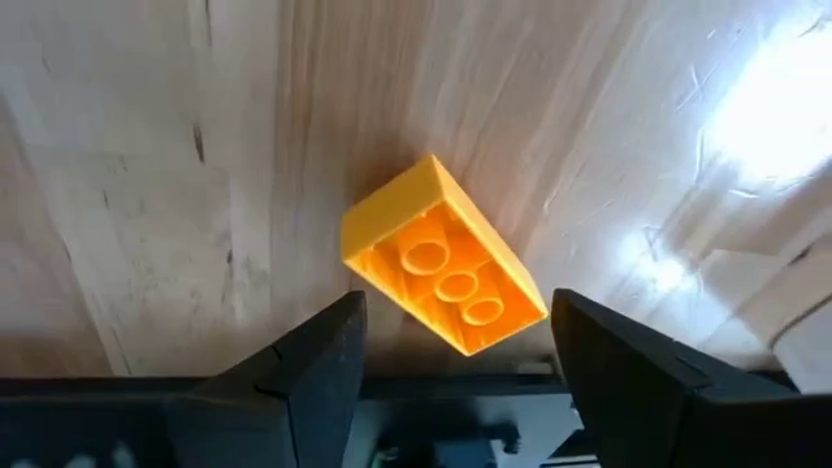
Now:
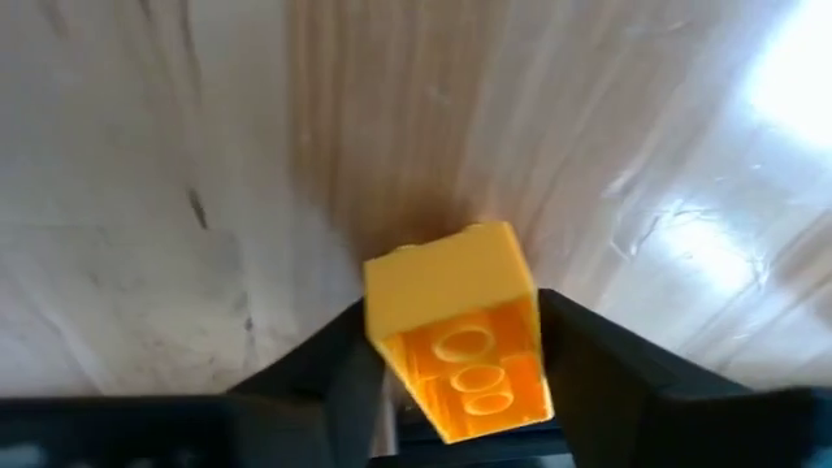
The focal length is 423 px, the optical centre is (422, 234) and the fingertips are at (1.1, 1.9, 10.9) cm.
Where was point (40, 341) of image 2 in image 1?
[53, 264]
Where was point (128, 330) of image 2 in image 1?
[127, 257]
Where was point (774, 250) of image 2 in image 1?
[660, 219]
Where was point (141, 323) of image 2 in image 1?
[139, 250]
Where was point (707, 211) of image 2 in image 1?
[601, 179]
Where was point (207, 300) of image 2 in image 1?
[196, 231]
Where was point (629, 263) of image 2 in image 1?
[545, 221]
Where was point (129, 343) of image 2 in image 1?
[126, 270]
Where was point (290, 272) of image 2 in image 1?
[268, 207]
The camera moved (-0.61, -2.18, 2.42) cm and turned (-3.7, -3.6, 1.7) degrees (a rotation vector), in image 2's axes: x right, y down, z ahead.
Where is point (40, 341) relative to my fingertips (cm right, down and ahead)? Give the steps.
In image 1: (53, 264)
Lens distortion: small
With the camera's turn undone = (53, 264) rotated by (3.7, 3.6, -1.7) degrees = (99, 246)
Shift in y = 246 - 341 = -95 px
Pixels from centre = 246 - 234 = 12 px
Depth = (focal length * move down - pixels from centre * move ahead) / shift = (423 * (-2.18) - 12 * 2.42) / (-95) = (-922.14 - 29.04) / (-95) = -951.18 / (-95) = 10.0 cm
Right of the camera: about -9.2 cm
Down from the camera: about 2.6 cm
From the fingertips = (right, down, depth) - fingertips = (-9.2, 2.6, 10.0) - (1.1, 1.9, 10.9) = (-10.3, 0.7, -0.9) cm
If I closed now, would that point be between the fingertips? no
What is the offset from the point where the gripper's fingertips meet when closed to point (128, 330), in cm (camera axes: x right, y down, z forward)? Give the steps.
In image 1: (127, 257)
Lens distortion: small
With the camera's turn undone = (127, 257) rotated by (3.7, 3.6, -1.7) degrees = (166, 237)
Shift in y = 237 - 330 = -93 px
Pixels from centre = 237 - 234 = 3 px
Depth = (focal length * move down - pixels from centre * move ahead) / shift = (423 * (-2.18) - 3 * 2.42) / (-93) = (-922.14 - 7.26) / (-93) = -929.4 / (-93) = 10.0 cm
Right of the camera: about -7.1 cm
Down from the camera: about 2.3 cm
From the fingertips = (right, down, depth) - fingertips = (-7.1, 2.3, 10.0) - (1.1, 1.9, 10.9) = (-8.2, 0.4, -0.9) cm
If I closed now, would that point be between the fingertips? no
